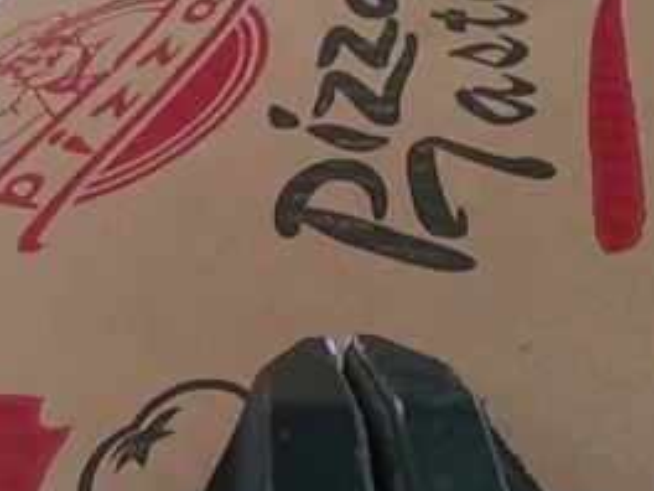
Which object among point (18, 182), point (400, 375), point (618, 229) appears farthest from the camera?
point (18, 182)

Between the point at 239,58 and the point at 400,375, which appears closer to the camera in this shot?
the point at 400,375

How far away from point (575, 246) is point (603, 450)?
0.03 metres

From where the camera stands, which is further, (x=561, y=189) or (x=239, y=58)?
(x=239, y=58)

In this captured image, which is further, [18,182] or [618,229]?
[18,182]

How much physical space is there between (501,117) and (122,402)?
0.07 meters

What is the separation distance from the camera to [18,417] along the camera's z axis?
0.12 meters

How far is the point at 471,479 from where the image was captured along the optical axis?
7.3 cm

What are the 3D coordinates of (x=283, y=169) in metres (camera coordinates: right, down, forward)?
(-0.007, -0.011, 0.146)

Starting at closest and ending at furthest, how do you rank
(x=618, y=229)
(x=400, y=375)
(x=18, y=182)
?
(x=400, y=375) → (x=618, y=229) → (x=18, y=182)

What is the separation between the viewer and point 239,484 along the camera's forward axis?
0.07 meters

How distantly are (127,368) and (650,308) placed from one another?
0.202 feet

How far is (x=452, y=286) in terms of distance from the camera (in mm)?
120

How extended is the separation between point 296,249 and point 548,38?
0.06 m

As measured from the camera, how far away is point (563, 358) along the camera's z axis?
107 mm

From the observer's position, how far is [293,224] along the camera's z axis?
0.14 m

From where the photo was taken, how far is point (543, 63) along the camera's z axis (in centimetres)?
15.2

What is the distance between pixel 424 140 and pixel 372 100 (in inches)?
0.58

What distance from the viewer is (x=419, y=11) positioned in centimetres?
17.1

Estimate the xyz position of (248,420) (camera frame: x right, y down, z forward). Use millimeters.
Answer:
(-7, 15, 82)

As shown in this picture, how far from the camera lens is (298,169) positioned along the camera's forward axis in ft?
0.47

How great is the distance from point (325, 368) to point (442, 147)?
5.7 cm

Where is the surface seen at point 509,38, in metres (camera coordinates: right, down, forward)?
(0.029, -0.033, 0.159)
